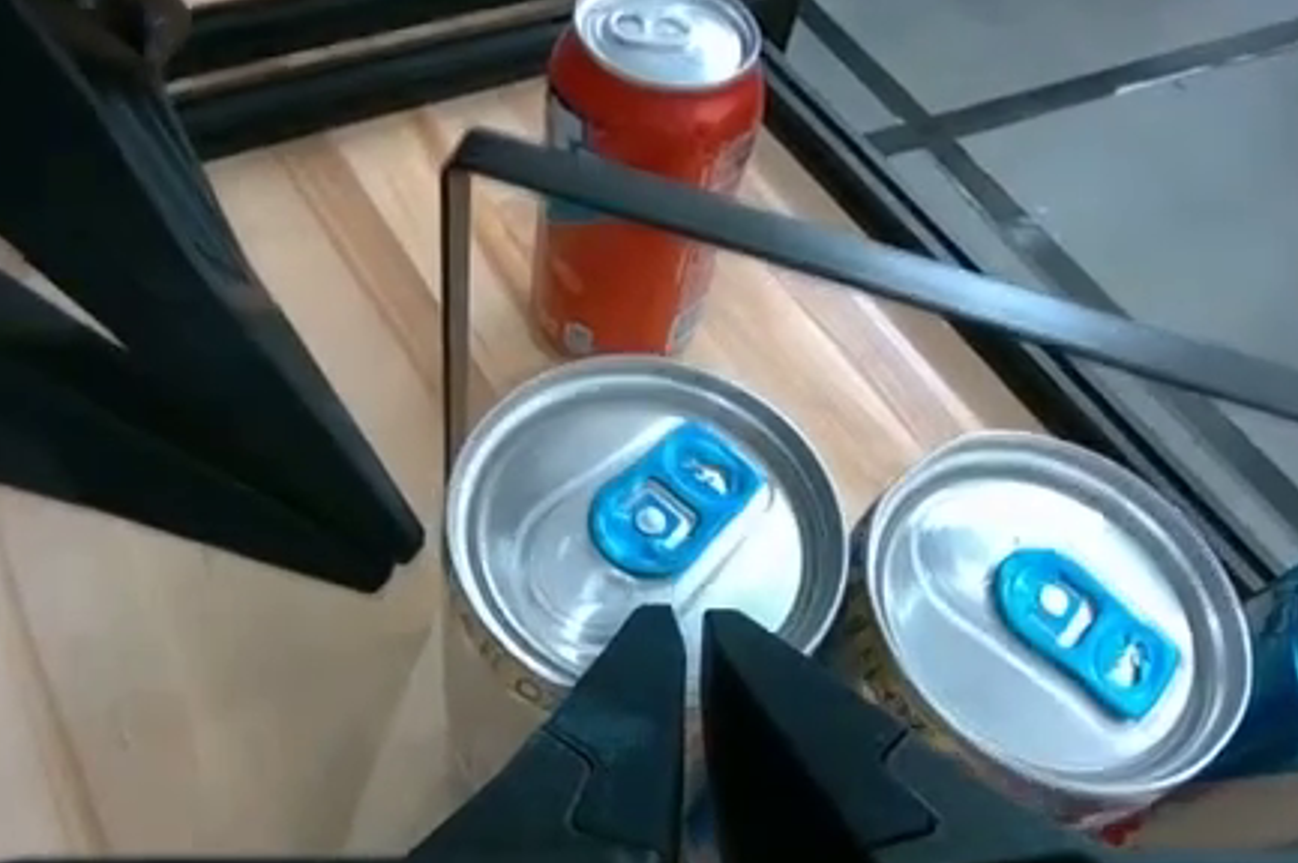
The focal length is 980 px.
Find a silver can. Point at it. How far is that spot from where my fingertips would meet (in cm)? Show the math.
Where the fingertips would meet: pixel (712, 658), depth ≈ 10.9 cm
Silver can: pixel (640, 483), depth ≈ 12.7 cm
Ahead = object depth - fingertip depth = 12.7 - 10.9 = 1.8 cm
Right of the fingertips ≈ -0.8 cm
Down from the fingertips ≈ -2.0 cm
Straight-line distance = √(ahead² + right² + down²) = √(1.8² + (-0.8)² + (-2.0)²) = 2.8 cm
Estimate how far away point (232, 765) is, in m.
0.273
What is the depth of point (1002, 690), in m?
0.119
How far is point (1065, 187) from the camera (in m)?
1.768
